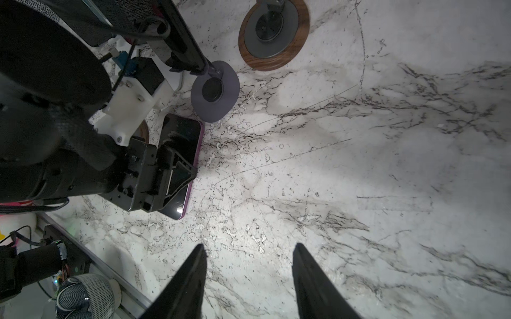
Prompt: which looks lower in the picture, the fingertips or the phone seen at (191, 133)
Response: The fingertips.

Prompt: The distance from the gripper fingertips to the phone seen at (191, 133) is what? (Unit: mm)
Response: About 216mm.

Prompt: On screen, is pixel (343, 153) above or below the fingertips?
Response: Above.

